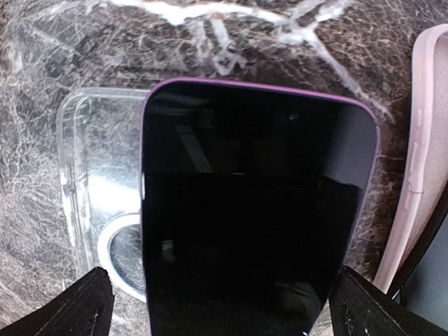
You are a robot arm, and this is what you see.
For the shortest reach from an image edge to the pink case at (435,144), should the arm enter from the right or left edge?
right
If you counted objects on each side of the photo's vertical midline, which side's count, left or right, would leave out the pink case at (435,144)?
left
